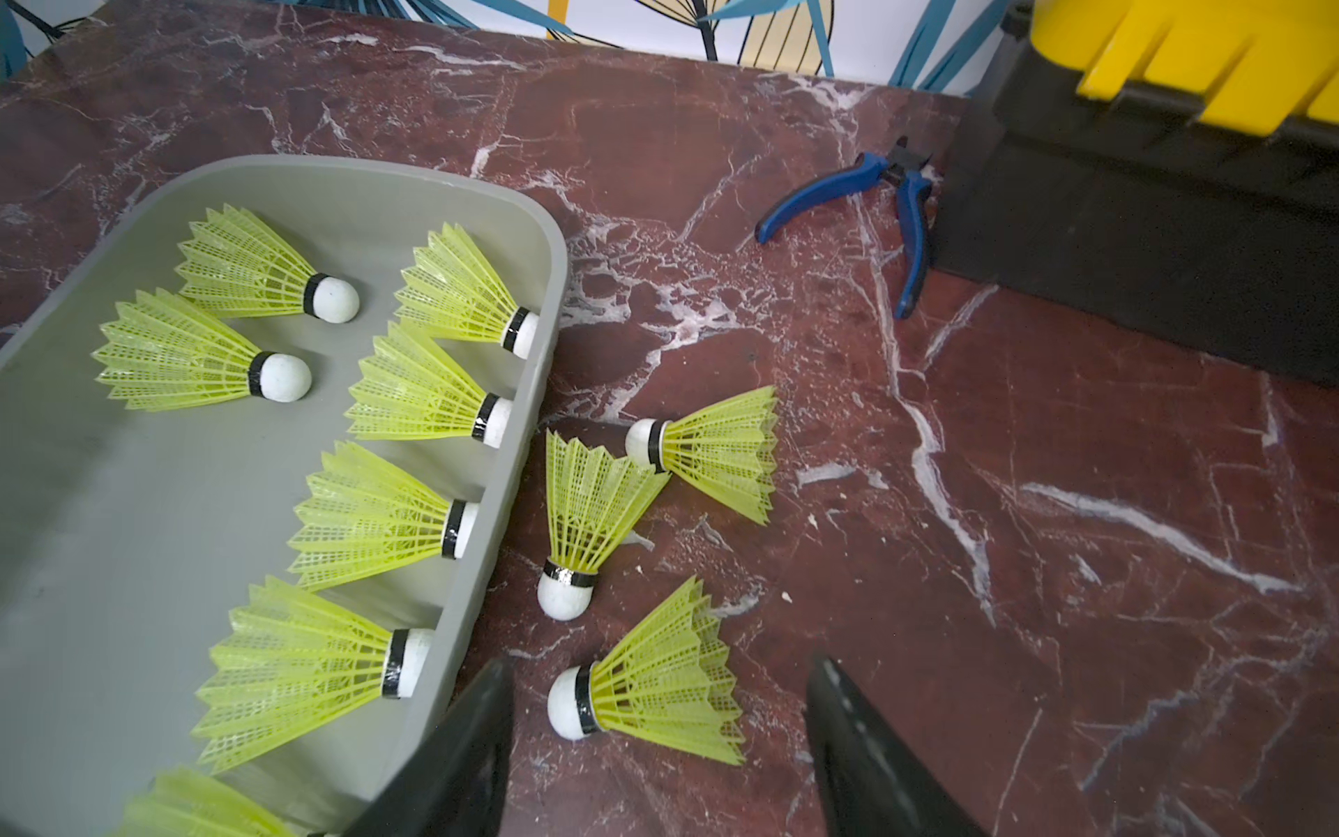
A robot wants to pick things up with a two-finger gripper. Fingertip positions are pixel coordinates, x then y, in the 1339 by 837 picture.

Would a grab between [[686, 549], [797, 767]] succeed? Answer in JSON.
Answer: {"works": false, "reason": "slips"}

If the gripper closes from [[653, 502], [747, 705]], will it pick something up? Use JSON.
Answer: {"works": false, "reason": "blocked"}

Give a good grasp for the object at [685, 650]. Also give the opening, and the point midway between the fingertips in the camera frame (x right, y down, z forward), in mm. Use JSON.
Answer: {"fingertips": [[665, 574], [723, 785]], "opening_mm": 76, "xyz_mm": [14, 100, 196]}

